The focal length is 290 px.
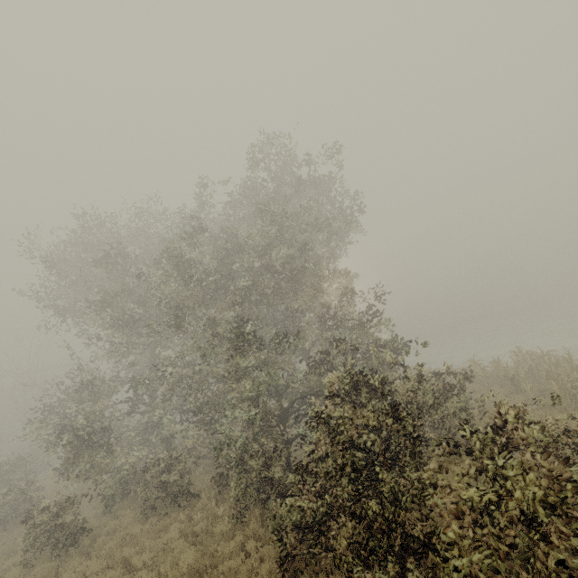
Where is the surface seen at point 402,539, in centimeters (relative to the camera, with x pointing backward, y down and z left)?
(-523, 454, -205)

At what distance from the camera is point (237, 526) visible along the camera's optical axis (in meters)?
10.1

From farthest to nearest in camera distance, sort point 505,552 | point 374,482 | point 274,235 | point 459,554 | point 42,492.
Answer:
point 42,492 → point 274,235 → point 374,482 → point 459,554 → point 505,552

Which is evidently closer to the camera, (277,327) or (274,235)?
(274,235)

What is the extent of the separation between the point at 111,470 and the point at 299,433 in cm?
1041

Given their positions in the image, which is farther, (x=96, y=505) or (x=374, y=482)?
(x=96, y=505)

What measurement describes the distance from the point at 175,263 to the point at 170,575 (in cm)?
1044

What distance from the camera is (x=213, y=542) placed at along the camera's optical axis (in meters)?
9.45

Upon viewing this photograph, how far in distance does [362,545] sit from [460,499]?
2231mm

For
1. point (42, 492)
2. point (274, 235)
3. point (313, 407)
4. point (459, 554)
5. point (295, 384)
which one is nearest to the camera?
point (459, 554)

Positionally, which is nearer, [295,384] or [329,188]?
[295,384]

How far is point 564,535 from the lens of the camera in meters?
4.07

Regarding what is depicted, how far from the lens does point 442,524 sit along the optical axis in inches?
285

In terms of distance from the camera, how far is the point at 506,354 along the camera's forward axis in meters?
27.8

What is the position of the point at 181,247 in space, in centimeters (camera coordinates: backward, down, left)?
(-1254, -178, 468)

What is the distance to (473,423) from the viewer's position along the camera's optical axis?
1046 cm

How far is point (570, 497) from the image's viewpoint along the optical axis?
4336mm

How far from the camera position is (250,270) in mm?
13000

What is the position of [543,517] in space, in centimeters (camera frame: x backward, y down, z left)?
(-420, 332, -369)

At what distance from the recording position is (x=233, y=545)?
8719mm

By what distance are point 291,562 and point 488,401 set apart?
526 inches
